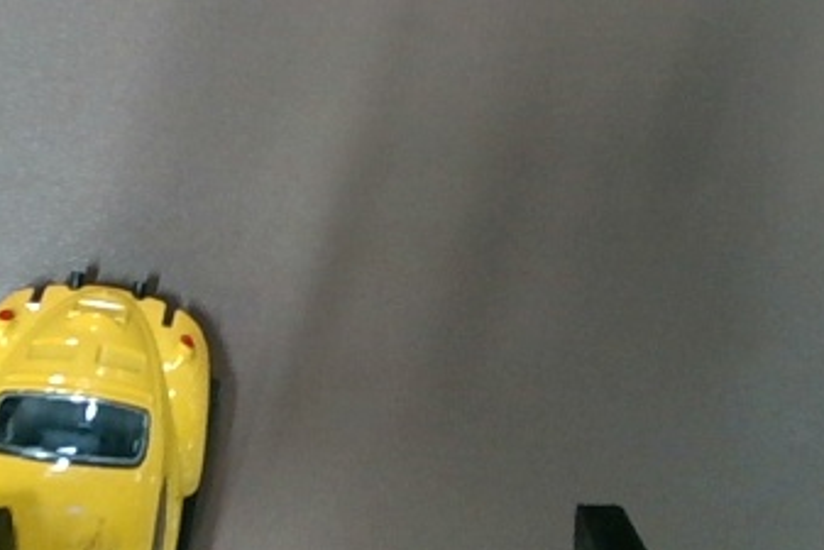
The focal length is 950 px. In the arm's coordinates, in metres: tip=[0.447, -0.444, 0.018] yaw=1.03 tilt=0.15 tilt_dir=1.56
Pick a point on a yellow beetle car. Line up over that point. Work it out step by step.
Yellow beetle car: pixel (74, 421)
Going straight down, the gripper lands at: (289, 468)
Error right in the picture ≈ -0.036 m
Error up in the picture ≈ 0.021 m
Picture right, in the arm's axes = (cos(yaw), sin(yaw)) = (cos(1.03), sin(1.03)) = (0.515, 0.857)
Picture up, in the arm's axes = (-sin(yaw), cos(yaw)) = (-0.857, 0.515)
Move = error right × picture right + error up × picture up = -0.036 × (0.515, 0.857) + 0.021 × (-0.857, 0.515) = (-0.037, -0.020) m
New position = tip + move = (0.447, -0.444) + (-0.037, -0.020) = (0.410, -0.464) m
Distance to move = √((-0.037)² + (-0.020)²) = 0.042 m
Lined up already (within 0.02 m)? 0.042 ≥ 0.02, so no
